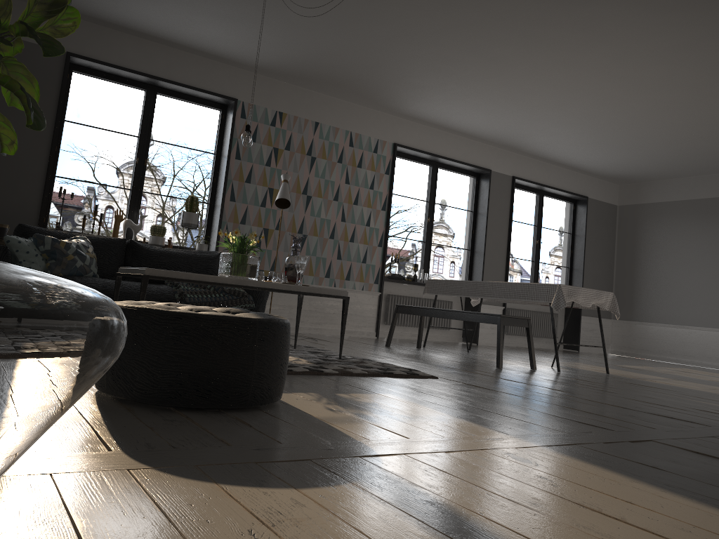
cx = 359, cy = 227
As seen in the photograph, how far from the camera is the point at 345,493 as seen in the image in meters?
1.40

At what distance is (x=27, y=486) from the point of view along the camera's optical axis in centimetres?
123

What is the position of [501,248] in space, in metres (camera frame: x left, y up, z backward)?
(-2.17, -0.33, -9.47)

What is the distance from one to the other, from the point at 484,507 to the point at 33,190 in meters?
5.85

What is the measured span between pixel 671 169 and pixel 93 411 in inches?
385

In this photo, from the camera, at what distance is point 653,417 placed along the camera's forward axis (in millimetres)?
3186

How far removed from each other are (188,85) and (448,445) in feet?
19.1

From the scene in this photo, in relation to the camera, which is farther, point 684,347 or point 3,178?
point 684,347

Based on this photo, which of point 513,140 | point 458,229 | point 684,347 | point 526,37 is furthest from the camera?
point 458,229

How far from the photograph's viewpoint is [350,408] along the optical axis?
8.27 ft

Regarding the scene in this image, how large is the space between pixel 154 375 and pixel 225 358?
9.4 inches

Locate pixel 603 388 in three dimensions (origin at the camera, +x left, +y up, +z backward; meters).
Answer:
(-1.76, -1.16, -4.47)

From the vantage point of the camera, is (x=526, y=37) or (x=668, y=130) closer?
(x=526, y=37)

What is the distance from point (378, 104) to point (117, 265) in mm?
4030

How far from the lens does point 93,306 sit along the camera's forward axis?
1.69ft

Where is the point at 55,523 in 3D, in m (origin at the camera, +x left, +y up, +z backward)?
(0.52, -0.51, -1.07)

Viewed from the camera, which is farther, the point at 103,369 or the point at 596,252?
the point at 596,252

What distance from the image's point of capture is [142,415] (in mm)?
2015

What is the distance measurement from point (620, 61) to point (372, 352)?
12.0 ft

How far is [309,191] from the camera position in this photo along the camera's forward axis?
7686 millimetres

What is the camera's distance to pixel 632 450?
89.1 inches

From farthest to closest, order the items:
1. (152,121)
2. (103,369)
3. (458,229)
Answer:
(458,229), (152,121), (103,369)

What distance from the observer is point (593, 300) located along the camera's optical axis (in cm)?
589
